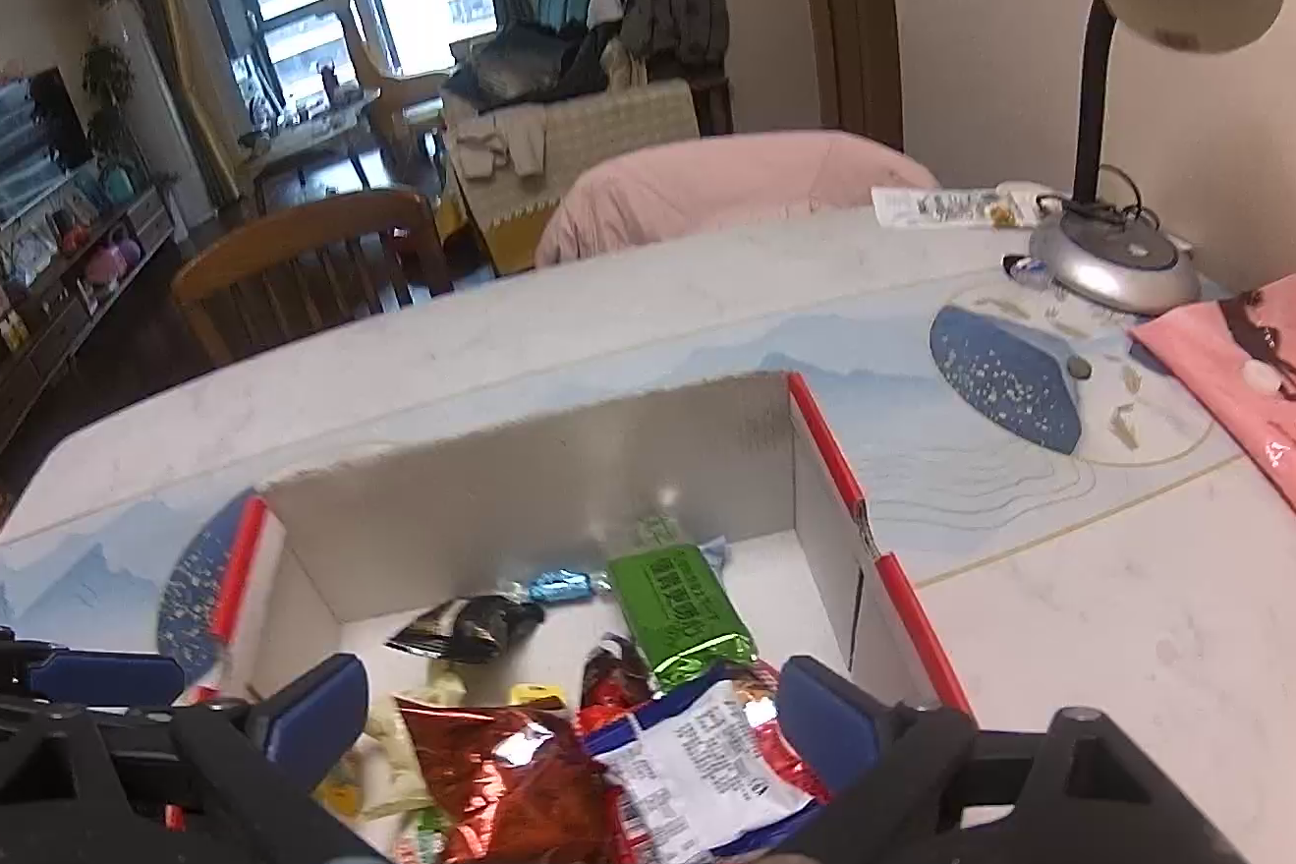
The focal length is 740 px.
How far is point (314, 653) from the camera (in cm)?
37.3
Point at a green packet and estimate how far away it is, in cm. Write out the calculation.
Location: (686, 625)
Edges: (632, 631), (724, 593)
Size in pixels = sqrt((724 - 632)**2 + (631 - 593)**2) = 100 px
Physical size ~ 4.4 cm
Distance from the camera = focal length * physical size / size in pixels = 740 * 4.4 / 100 = 32.6 cm
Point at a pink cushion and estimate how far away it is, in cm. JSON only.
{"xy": [724, 182], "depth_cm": 79.2}
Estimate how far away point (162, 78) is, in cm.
352.9
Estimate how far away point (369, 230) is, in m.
1.03
